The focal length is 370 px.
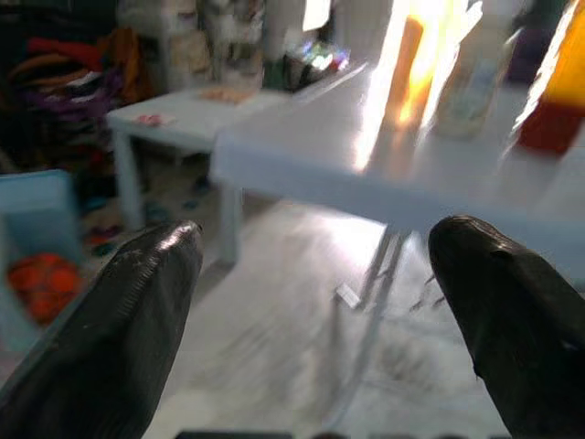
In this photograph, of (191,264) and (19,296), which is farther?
(19,296)

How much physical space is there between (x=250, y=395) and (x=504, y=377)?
37.46 inches

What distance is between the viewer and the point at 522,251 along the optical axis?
74 mm

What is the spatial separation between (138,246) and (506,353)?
75 mm

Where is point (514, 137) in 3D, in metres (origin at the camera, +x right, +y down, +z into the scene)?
(0.272, -0.102, 0.463)

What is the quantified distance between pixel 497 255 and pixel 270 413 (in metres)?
0.937

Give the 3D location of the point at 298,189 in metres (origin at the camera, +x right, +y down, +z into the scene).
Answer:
(0.003, -0.027, 0.336)

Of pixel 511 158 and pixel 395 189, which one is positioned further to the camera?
pixel 511 158

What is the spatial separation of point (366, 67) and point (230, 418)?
2.833 ft

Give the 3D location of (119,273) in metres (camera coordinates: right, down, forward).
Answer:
(-0.032, 0.010, 0.067)

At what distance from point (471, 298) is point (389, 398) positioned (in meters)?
0.995

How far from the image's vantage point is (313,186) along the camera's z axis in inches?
12.99

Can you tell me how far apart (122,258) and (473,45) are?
17.50 inches

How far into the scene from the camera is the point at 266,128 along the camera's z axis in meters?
0.385

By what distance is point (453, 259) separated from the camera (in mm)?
90

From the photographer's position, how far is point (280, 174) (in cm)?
33.6

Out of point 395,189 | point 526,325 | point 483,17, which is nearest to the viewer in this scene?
point 526,325

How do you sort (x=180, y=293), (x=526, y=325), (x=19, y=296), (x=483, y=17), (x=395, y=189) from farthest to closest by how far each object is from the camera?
(x=19, y=296) → (x=483, y=17) → (x=395, y=189) → (x=180, y=293) → (x=526, y=325)

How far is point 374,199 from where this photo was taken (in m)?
0.314

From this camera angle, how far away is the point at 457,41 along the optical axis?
1.357 feet

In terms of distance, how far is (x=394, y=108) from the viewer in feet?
1.459

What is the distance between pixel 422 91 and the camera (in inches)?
16.77
